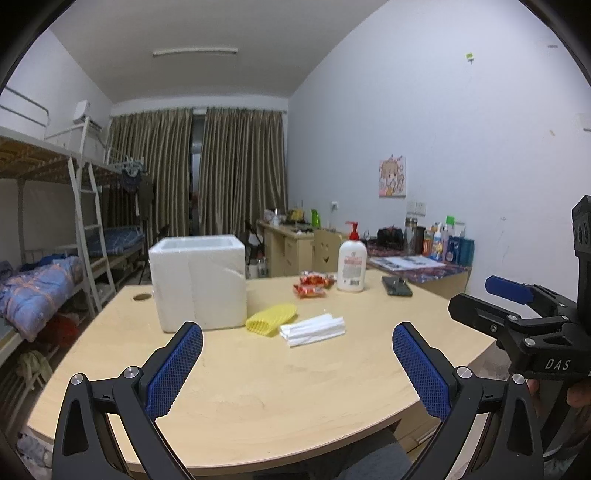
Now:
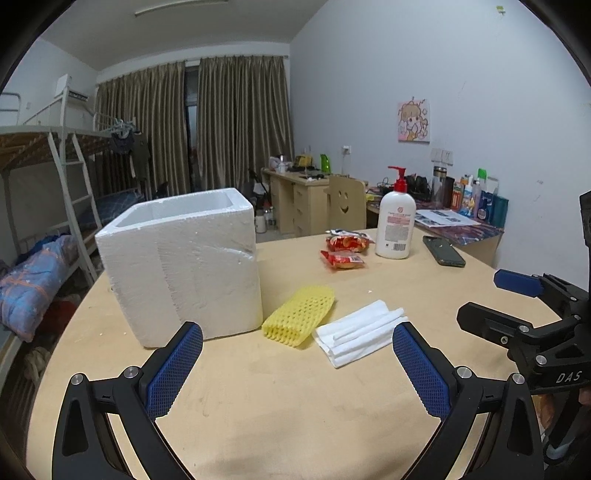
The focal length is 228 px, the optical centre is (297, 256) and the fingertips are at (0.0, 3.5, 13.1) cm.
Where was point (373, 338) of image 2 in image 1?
[315, 331]
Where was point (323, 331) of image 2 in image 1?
[284, 327]
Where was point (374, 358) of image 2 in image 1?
[317, 346]
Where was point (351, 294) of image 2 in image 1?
[309, 311]
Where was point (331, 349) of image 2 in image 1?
[288, 335]
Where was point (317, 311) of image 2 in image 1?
[281, 315]
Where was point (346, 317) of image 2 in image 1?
[301, 321]
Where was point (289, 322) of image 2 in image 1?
[262, 319]
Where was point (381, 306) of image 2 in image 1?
[327, 316]
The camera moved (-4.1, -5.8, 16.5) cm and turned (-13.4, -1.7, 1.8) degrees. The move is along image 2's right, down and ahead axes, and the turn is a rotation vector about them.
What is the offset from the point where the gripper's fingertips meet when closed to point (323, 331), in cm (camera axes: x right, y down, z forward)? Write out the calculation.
Match in image 1: (284, 327)
Lens distortion: small
Corrected for the turn = (284, 327) rotated by (13.4, 1.7, -1.8) degrees = (293, 272)
Shift in y = 272 - 331 = -59 px
Pixels from centre = 272 - 256 = 16 px
Depth = (focal length · move down - pixels from centre · move ahead) / shift = (228 · (-5.8) - 16 · 16.5) / (-59) = (-1322.4 - 264) / (-59) = -1586.4 / (-59) = 26.9 cm
Right of the camera ≈ 3.1 cm
Down from the camera ≈ 9.1 cm
Offset = (right, down, depth) - fingertips = (3.1, 9.1, 26.9) - (0.0, 3.5, 13.1) = (3.1, 5.6, 13.8) cm
Between the fingers? no
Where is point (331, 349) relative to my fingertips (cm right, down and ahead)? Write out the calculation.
Match in image 1: (288, 335)
Lens distortion: small
Corrected for the turn = (288, 335) rotated by (13.4, 1.7, -1.8) degrees = (297, 279)
Shift in y = 279 - 349 = -70 px
Pixels from centre = 279 - 256 = 23 px
Depth = (focal length · move down - pixels from centre · move ahead) / shift = (228 · (-5.8) - 23 · 16.5) / (-70) = (-1322.4 - 379.5) / (-70) = -1701.9 / (-70) = 24.3 cm
Right of the camera ≈ 3.9 cm
Down from the camera ≈ 10.5 cm
Offset = (right, down, depth) - fingertips = (3.9, 10.5, 24.3) - (0.0, 3.5, 13.1) = (3.9, 7.0, 11.2) cm
Between the fingers? no
